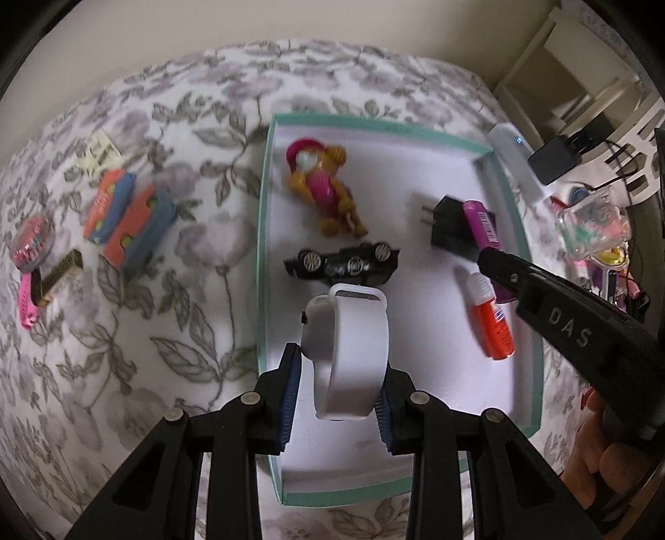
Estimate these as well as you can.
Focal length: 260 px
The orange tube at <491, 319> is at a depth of 171 mm.
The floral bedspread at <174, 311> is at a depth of 161 mm.
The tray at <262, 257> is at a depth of 156 mm.
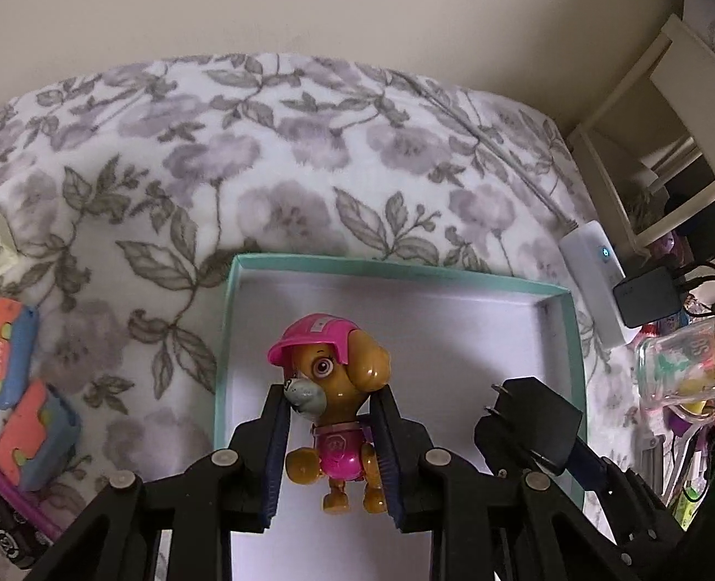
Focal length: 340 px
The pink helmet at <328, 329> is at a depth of 110 mm.
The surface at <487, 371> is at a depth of 206 mm.
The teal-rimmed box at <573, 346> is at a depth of 207 mm.
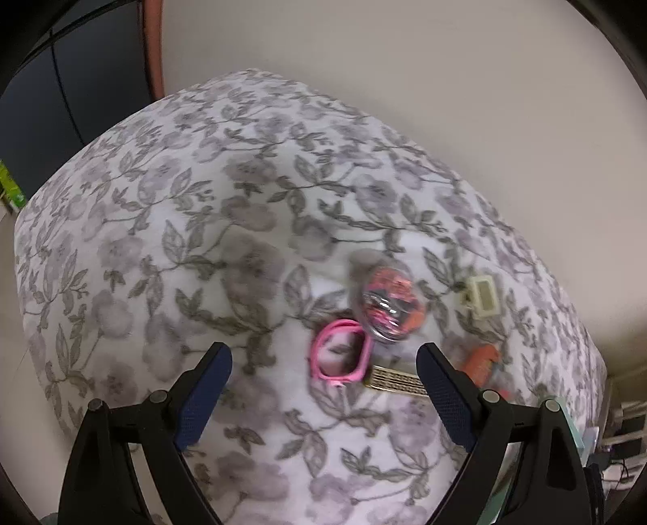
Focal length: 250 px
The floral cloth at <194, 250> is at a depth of 232 mm.
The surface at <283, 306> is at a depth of 227 mm.
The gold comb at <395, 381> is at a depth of 203 mm.
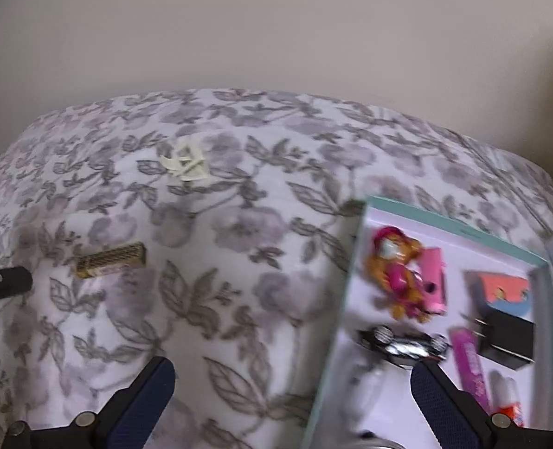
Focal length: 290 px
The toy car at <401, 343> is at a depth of 169 mm.
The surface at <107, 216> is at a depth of 294 mm.
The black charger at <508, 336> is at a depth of 166 mm.
